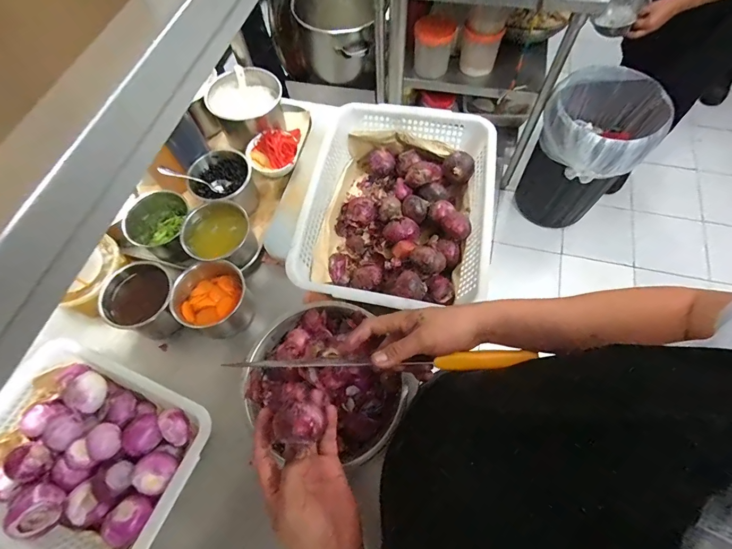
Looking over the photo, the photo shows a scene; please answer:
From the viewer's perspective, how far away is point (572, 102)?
5.466ft

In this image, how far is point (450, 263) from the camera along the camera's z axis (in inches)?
25.12

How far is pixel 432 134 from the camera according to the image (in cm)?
72.9

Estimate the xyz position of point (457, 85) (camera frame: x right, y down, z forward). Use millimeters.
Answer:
(368, -760, 1490)

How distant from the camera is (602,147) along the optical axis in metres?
1.243

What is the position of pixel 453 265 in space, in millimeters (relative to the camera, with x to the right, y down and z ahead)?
(151, -16, 642)

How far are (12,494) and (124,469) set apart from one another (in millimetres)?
144

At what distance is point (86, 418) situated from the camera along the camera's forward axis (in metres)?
0.558

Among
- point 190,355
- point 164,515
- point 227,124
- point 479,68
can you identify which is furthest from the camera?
point 479,68

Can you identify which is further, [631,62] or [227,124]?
[631,62]

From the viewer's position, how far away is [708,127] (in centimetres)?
205.9

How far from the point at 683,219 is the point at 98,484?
2273 mm

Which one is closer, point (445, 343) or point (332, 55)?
point (445, 343)

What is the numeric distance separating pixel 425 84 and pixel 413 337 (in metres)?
1.402

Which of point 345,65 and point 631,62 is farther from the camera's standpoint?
point 631,62

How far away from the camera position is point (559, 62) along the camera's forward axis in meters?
1.201

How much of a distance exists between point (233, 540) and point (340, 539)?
0.394m

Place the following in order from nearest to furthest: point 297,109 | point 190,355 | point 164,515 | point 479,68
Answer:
point 164,515, point 190,355, point 297,109, point 479,68

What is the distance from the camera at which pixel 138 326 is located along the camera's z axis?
634 millimetres

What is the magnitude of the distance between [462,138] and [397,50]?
0.712ft

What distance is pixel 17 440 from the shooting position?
0.565m

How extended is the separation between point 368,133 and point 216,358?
1.767 ft

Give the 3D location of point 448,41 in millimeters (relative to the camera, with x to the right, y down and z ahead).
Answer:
(303, -855, 1361)
